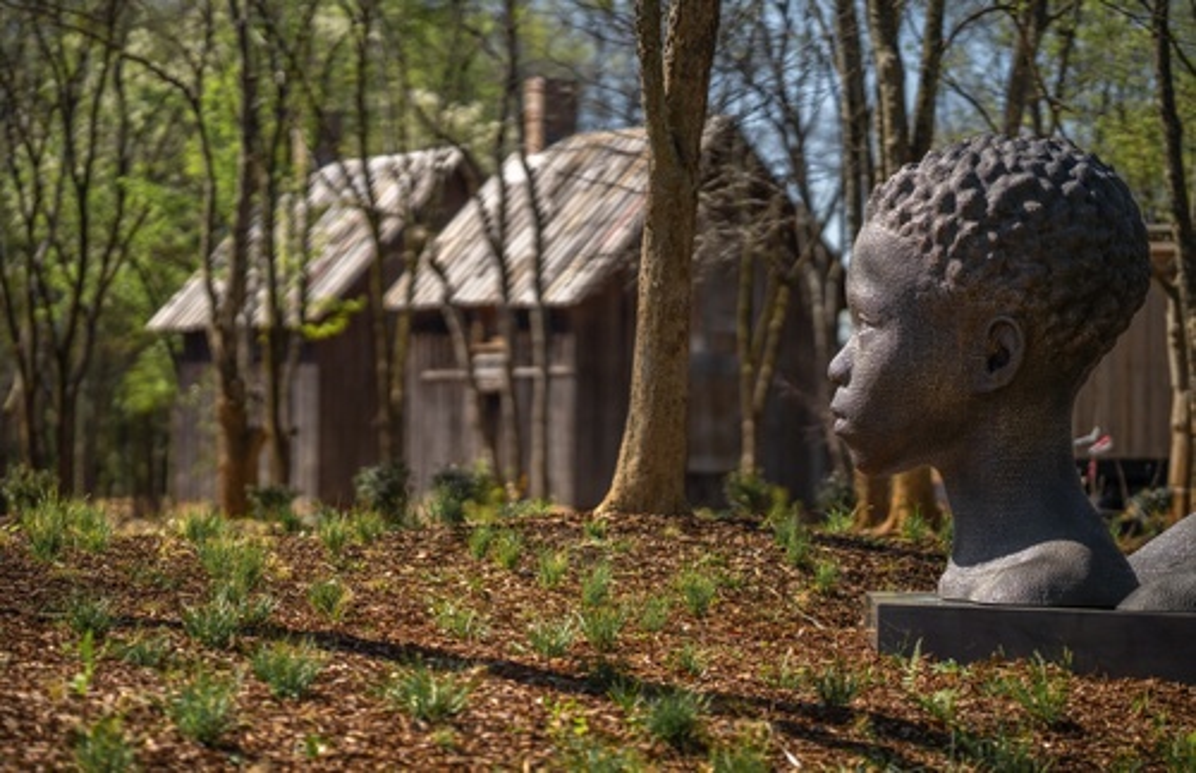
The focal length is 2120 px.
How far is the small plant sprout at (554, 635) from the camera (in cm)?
910.9
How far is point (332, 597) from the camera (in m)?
9.70
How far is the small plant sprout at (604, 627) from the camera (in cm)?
923.4
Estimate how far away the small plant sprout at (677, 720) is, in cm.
777.0
